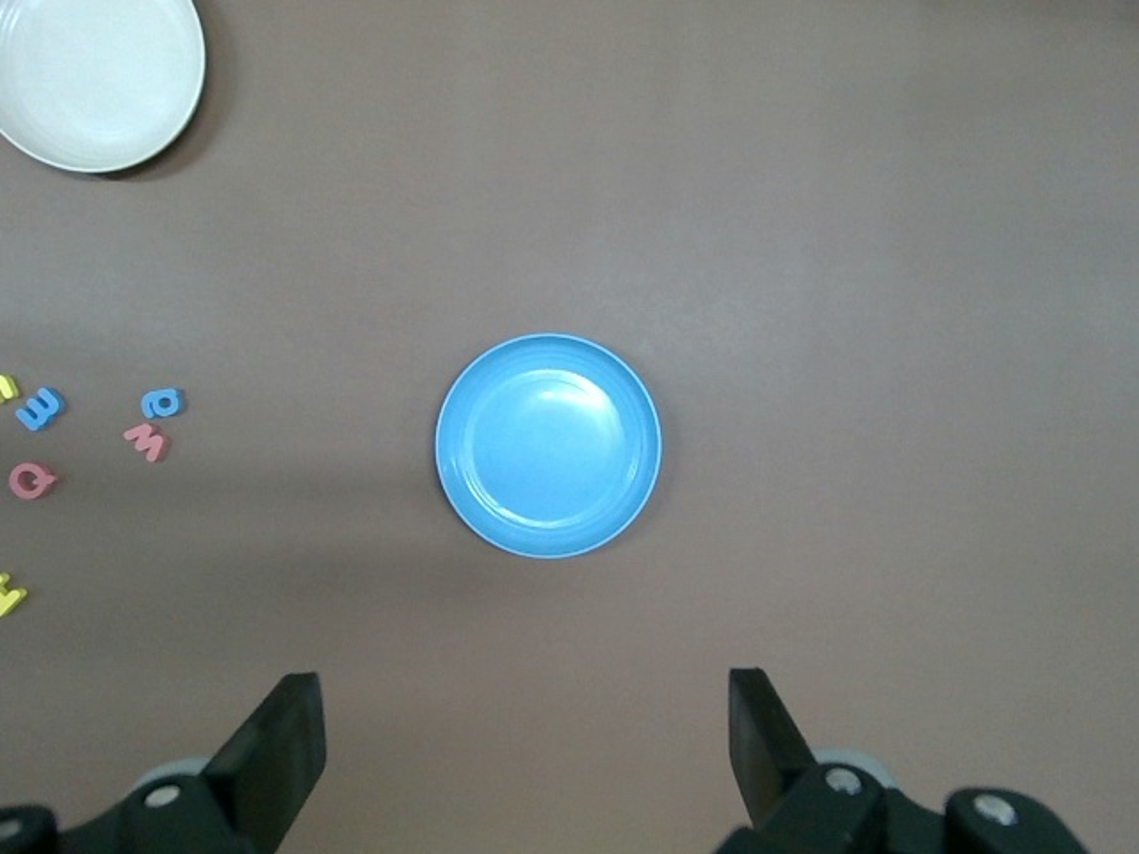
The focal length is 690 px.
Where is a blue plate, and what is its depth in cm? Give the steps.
Location: (549, 443)
Endpoints: (435, 446), (662, 446)
Apparent span = 662 − 435 = 227 px
Actual span ≈ 19.9 cm
Distance from the camera = focal length × actual span ÷ apparent span = 690 × 19.9 ÷ 227 = 60.5 cm
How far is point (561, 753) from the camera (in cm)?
63.8
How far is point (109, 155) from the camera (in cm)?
59.1
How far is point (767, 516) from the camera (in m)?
0.629
